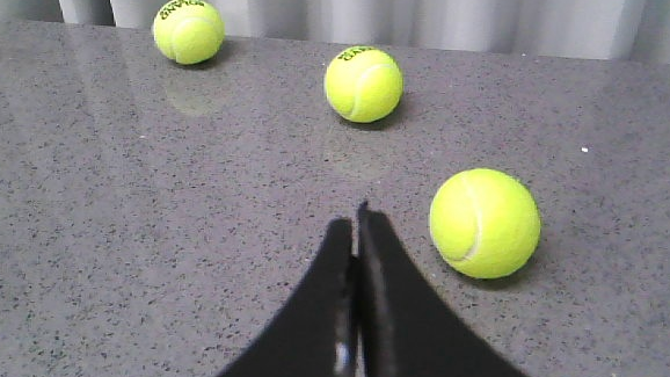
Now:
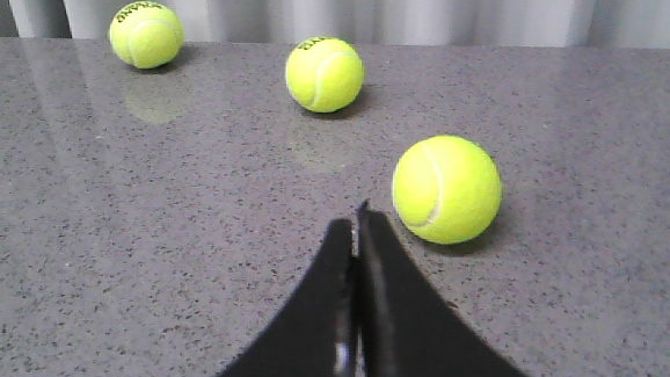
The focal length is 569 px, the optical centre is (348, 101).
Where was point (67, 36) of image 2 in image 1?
[111, 24]
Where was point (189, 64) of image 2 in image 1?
[229, 60]
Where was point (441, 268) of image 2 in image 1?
[474, 302]
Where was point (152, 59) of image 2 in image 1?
[193, 56]
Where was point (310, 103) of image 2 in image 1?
[348, 114]
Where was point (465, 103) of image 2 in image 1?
[503, 119]
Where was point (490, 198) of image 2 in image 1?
[529, 239]
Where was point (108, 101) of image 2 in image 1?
[151, 98]
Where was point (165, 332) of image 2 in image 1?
[207, 350]
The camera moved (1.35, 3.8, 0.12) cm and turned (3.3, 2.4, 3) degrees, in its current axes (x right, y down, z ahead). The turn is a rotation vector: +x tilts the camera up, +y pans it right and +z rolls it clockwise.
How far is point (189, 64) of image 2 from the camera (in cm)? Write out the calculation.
Same point in image 1: (229, 60)
Lens distortion: small
Without the rotation = (229, 60) rotated by (-3.3, -2.4, -3) degrees = (203, 100)
Parallax in y = 100 − 64 = 36 px
Pixels from centre = 100 − 101 = -1 px
Depth = (focal length × move down − pixels from centre × move ahead) / parallax = (569 × 3.8 − (-1) × 0.12) / 36 = (2162.2 − (-0.12)) / 36 = 2162.32 / 36 = 60.1 cm
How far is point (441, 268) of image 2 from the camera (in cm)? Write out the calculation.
Same point in image 1: (474, 302)
Lens distortion: small
Without the rotation = (474, 302) rotated by (-3.3, -2.4, -3) degrees = (463, 331)
Parallax in y = 331 − 268 = 63 px
Pixels from centre = 331 − 101 = 230 px
Depth = (focal length × move down − pixels from centre × move ahead) / parallax = (569 × 3.8 − 230 × 0.12) / 63 = (2162.2 − 27.6) / 63 = 2134.6 / 63 = 33.9 cm
